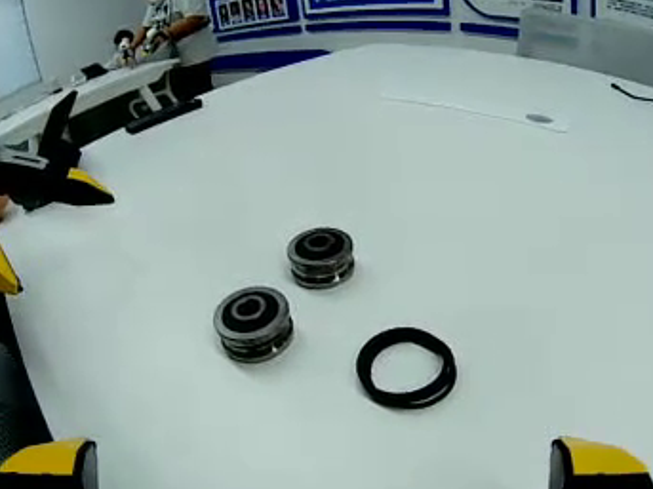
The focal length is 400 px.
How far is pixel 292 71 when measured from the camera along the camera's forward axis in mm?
914

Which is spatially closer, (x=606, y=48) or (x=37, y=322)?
(x=37, y=322)

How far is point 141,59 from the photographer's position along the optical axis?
6.792 feet

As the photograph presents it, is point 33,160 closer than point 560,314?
No

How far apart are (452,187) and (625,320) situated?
18.7 cm

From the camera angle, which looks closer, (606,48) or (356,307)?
(356,307)

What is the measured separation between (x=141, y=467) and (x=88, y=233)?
277 millimetres

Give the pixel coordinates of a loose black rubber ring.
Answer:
(406, 368)

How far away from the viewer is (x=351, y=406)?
0.567 ft

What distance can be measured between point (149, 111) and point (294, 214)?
203.6cm

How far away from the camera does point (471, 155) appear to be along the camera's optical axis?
0.389 m

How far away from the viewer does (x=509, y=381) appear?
0.170 metres

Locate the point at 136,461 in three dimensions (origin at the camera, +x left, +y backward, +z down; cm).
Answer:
(8.9, -15.4, 10.1)

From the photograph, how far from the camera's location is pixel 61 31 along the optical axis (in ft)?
10.153

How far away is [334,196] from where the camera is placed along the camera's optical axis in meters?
0.341

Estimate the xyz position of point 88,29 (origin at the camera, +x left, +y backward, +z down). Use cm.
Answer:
(250.8, -329.0, -230.9)

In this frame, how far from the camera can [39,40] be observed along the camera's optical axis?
295.8 cm

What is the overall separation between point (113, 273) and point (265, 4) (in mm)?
3169
